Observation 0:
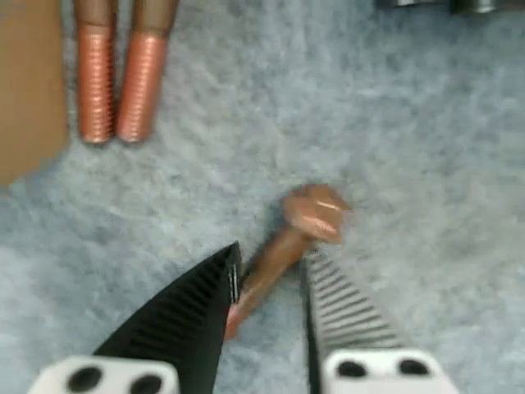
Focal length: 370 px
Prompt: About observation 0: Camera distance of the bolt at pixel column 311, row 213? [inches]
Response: 4.2

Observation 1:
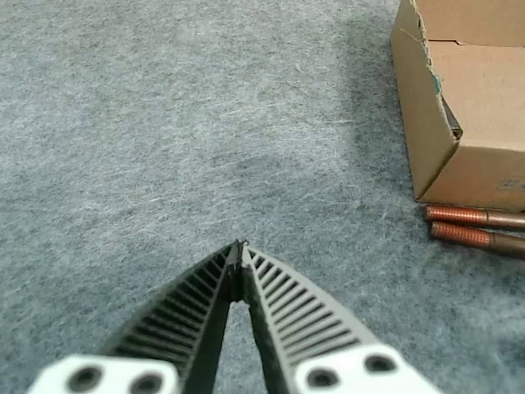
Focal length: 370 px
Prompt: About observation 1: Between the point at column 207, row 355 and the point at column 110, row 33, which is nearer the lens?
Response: point at column 207, row 355

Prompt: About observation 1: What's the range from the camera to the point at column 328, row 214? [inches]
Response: 8.1

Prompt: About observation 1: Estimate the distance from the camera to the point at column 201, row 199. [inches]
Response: 8.3

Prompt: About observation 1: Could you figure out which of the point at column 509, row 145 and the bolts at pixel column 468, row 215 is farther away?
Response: bolts at pixel column 468, row 215

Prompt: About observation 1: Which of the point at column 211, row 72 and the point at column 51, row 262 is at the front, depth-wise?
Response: point at column 51, row 262

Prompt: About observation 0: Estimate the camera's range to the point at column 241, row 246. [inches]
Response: 4.8

